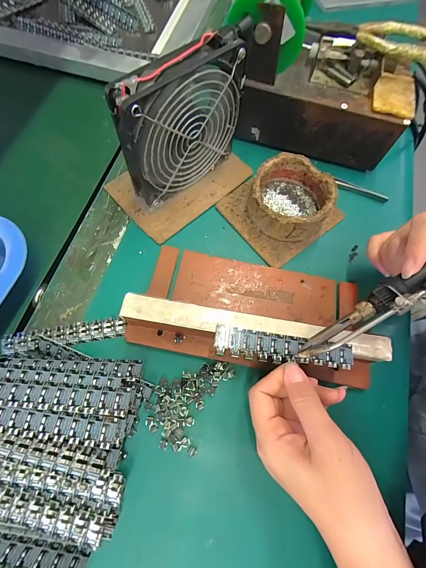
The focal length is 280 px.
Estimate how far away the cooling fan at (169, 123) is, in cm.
26.5
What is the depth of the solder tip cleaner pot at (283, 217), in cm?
29.7
